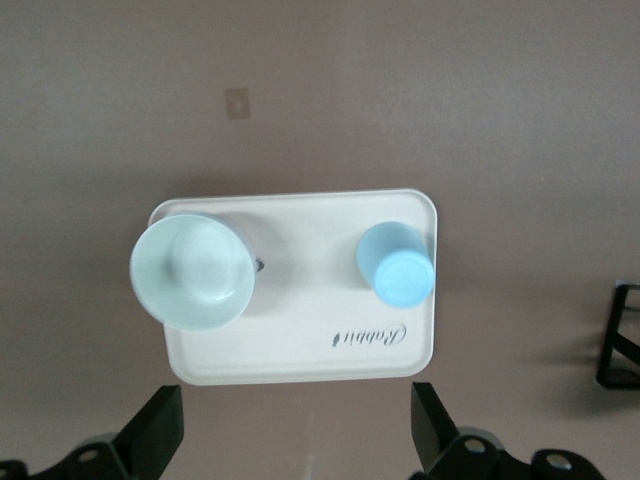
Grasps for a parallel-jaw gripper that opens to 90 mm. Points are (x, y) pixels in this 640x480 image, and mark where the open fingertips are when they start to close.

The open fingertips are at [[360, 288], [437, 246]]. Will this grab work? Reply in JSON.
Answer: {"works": true}

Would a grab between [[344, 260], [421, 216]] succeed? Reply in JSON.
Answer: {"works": false, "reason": "slips"}

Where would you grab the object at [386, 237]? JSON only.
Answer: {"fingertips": [[360, 286], [434, 241]]}

